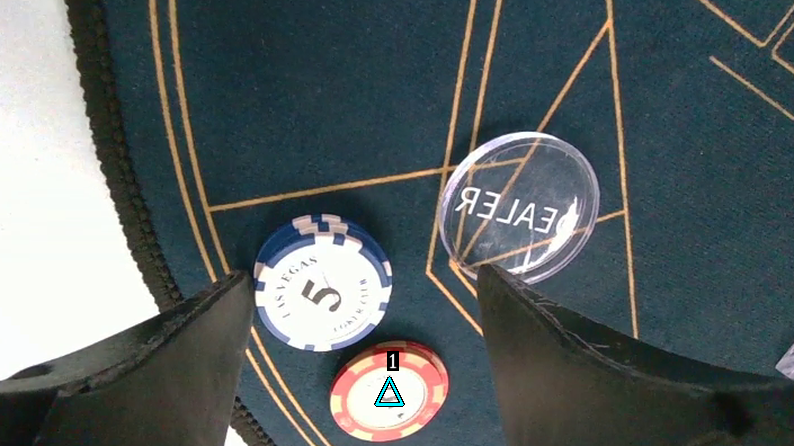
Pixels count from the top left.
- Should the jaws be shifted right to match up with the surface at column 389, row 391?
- Yes
